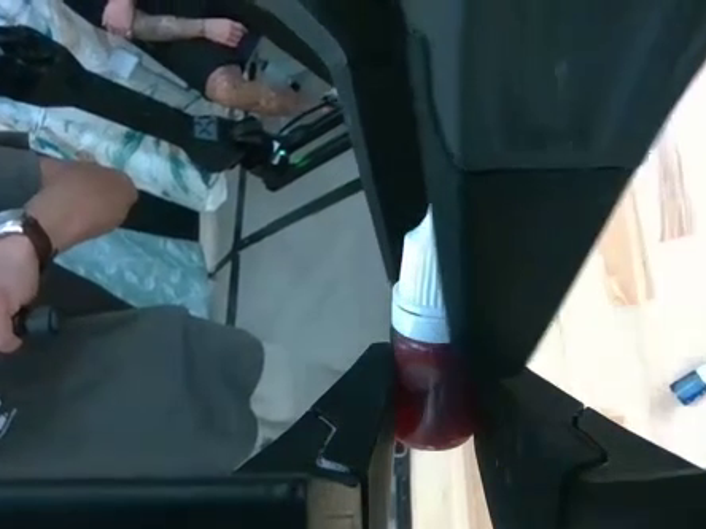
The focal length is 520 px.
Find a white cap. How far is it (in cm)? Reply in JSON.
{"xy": [417, 299], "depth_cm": 9.1}
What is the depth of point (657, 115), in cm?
6.4
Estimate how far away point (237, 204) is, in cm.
272.3
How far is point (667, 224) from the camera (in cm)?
45.2
